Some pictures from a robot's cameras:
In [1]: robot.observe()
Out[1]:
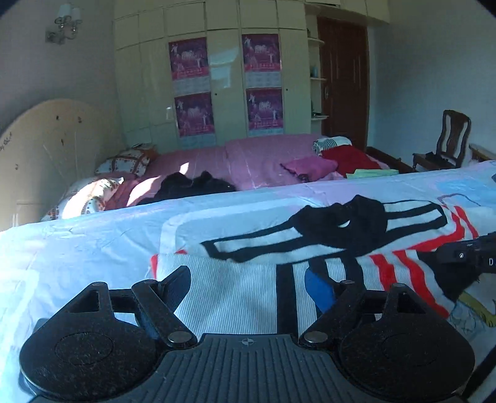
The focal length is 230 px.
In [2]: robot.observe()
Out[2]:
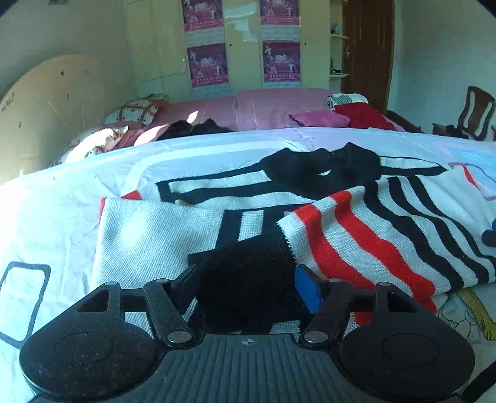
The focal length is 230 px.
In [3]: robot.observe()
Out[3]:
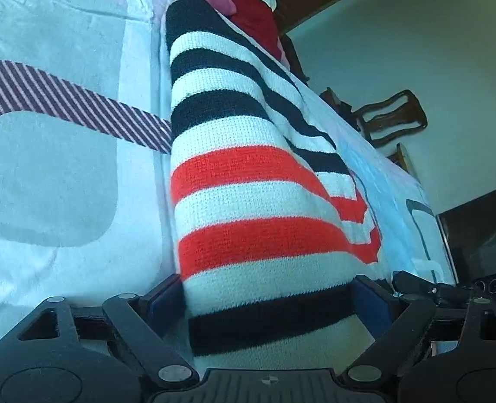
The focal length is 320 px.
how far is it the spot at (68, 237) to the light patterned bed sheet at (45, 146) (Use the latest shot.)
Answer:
0.05 metres
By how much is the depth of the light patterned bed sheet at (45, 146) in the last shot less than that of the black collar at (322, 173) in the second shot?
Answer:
0.12 metres
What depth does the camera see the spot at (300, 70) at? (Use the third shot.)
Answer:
3.02 metres
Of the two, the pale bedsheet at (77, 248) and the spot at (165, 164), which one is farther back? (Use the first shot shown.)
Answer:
the spot at (165, 164)
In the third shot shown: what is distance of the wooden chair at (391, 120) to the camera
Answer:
2.28 metres
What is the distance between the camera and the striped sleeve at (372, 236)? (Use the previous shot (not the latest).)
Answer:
0.16 metres
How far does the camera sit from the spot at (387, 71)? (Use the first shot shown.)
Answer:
2.25 metres
